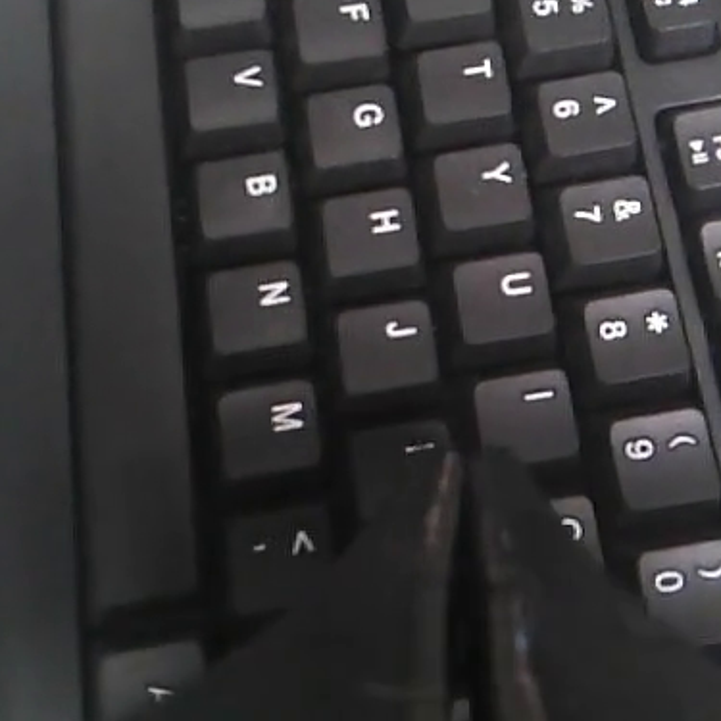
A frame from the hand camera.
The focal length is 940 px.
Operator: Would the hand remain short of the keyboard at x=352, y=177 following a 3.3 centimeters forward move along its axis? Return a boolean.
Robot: True
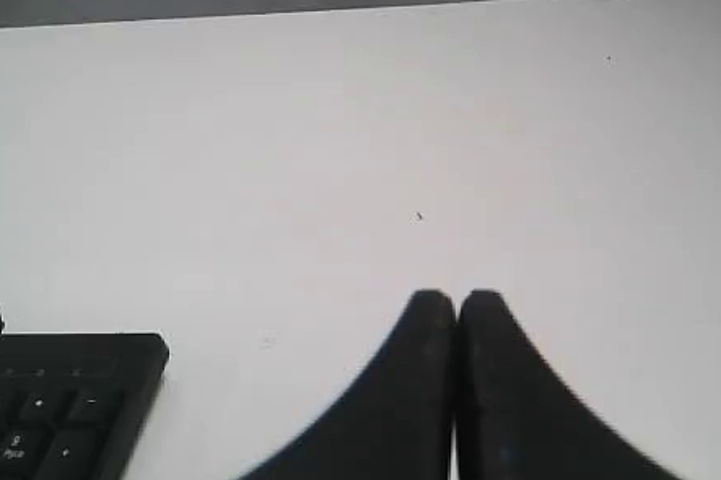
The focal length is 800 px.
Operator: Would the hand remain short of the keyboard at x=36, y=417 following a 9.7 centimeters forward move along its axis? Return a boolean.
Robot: True
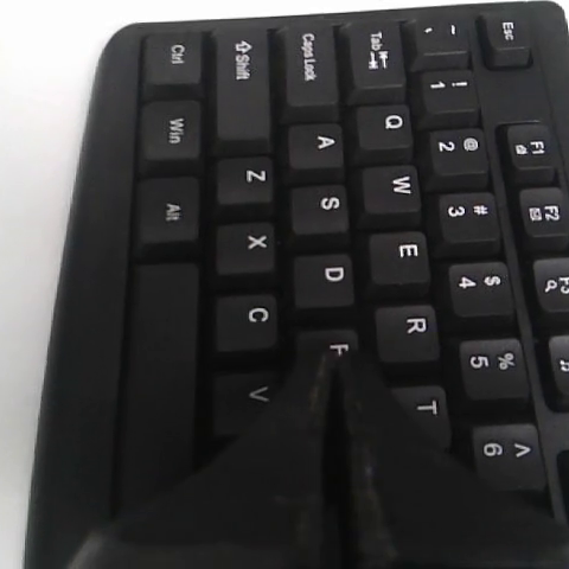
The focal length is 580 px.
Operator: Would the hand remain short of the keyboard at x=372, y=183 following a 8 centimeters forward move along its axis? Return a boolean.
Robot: False
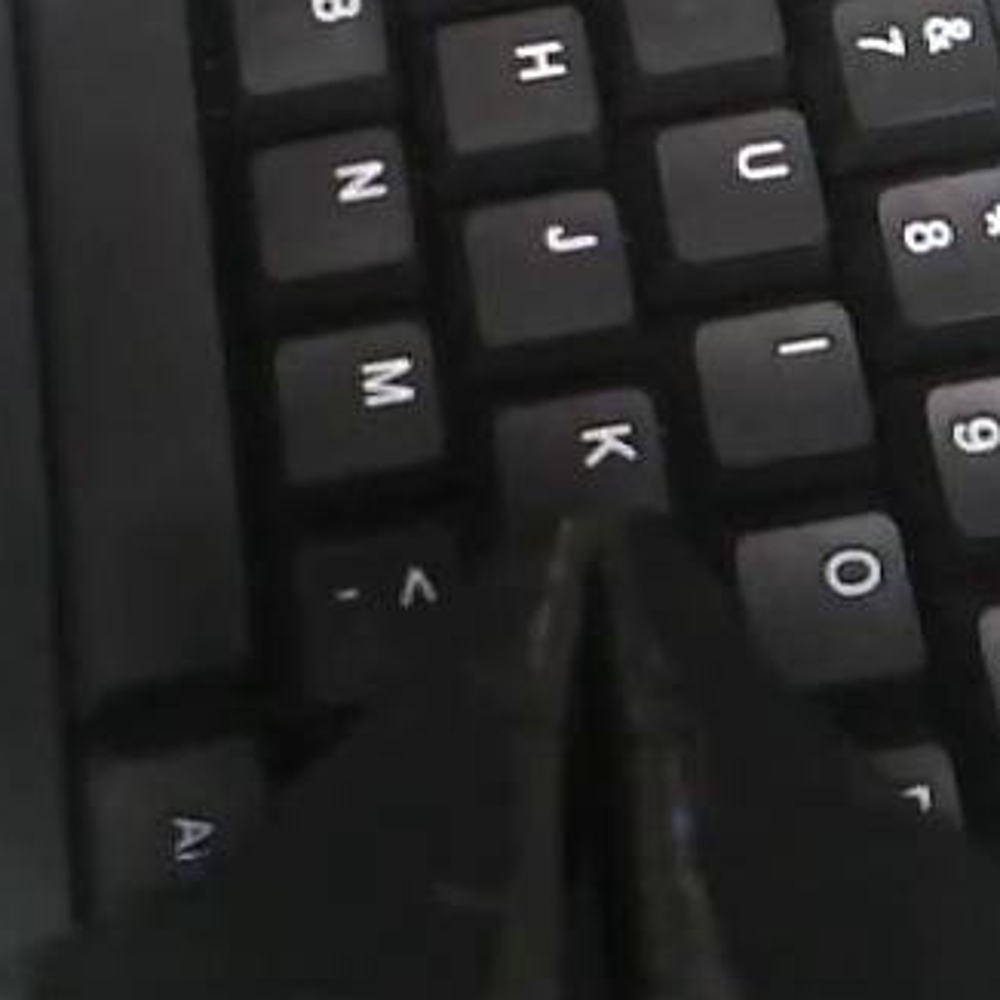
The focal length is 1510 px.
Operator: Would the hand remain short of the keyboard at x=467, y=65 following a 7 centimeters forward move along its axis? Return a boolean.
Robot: False
